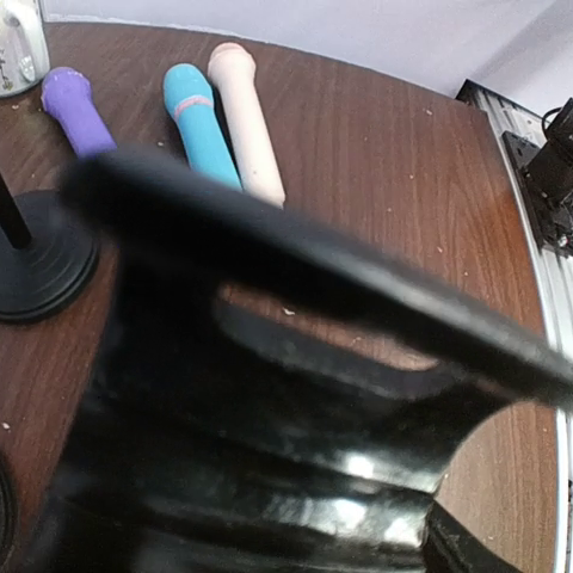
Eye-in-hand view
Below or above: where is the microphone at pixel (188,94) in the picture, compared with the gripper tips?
above

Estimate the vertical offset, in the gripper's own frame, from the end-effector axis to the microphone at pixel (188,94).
up: 11.9 centimetres

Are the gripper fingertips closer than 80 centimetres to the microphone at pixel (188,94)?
yes

